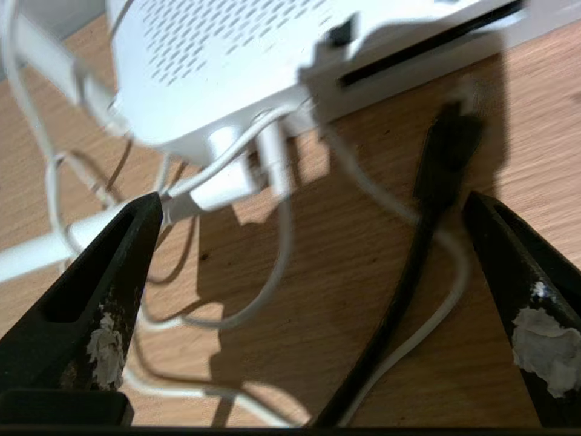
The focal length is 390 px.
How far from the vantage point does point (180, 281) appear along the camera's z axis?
18.3 cm

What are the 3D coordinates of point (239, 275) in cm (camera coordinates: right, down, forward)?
(-2.2, 2.5, 17.2)

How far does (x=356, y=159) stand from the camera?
15.4 centimetres

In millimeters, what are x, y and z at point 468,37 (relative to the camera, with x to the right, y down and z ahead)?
(58, -59, 129)

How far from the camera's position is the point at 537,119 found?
12.7cm

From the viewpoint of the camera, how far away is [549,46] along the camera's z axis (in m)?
0.13

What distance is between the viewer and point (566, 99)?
0.409 feet

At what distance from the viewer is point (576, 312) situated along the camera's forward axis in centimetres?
7.3

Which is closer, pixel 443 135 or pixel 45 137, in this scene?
pixel 443 135

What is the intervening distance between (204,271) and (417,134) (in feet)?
0.35

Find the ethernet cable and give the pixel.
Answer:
[424, 218]

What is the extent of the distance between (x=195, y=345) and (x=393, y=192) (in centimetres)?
10.8

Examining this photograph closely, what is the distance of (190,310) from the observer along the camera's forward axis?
17.9 cm

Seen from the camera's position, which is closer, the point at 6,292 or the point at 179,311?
the point at 179,311

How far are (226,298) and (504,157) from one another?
120 millimetres

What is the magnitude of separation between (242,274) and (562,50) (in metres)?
0.14

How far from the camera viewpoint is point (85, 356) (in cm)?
6.5

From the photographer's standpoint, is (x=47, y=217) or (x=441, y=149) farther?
(x=47, y=217)
